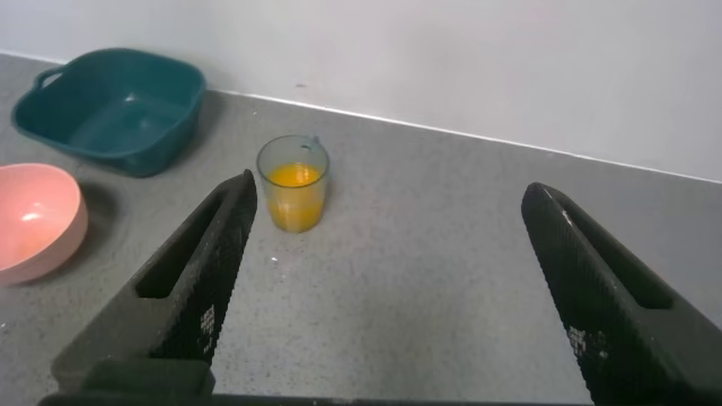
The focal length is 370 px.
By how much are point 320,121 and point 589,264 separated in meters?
0.581

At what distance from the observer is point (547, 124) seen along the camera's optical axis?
2.001ft

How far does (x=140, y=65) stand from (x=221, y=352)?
1.533 ft

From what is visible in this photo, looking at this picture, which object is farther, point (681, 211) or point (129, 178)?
point (681, 211)

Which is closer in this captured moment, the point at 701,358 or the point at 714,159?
the point at 701,358

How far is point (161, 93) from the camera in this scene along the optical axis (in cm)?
59.8

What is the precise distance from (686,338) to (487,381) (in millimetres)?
388

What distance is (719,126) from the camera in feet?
1.862

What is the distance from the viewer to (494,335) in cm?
44.0

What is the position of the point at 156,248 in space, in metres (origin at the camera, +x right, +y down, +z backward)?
(-0.258, 0.053, -0.464)

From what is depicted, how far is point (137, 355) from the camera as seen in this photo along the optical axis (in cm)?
6.3

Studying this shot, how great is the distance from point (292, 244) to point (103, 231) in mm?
244

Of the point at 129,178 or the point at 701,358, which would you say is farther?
the point at 129,178

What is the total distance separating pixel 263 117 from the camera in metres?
0.624

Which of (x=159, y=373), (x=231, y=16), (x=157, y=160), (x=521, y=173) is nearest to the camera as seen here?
(x=159, y=373)

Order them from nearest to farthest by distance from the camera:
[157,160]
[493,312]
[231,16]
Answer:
[493,312]
[157,160]
[231,16]

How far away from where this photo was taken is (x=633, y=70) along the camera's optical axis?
1.703 ft

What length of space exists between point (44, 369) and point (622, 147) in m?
0.858

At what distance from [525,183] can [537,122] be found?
0.354 feet

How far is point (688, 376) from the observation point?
62 mm

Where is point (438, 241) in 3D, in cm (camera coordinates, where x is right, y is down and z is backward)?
(11.1, 4.8, -51.1)

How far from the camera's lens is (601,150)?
63.4 cm

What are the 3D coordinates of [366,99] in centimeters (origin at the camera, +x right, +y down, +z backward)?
(1.3, -18.4, -62.7)
